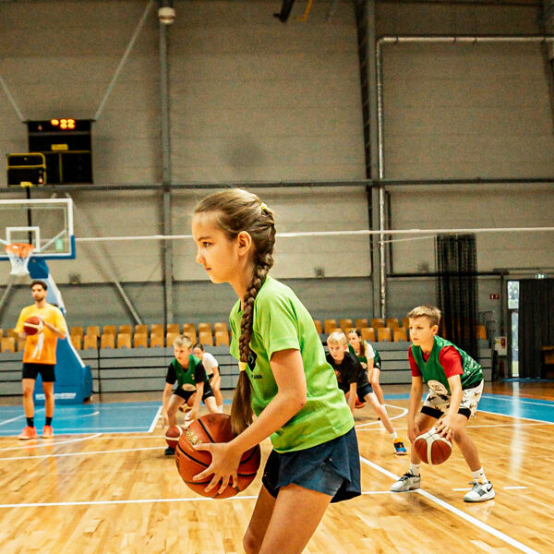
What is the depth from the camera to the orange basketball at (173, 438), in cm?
688.3
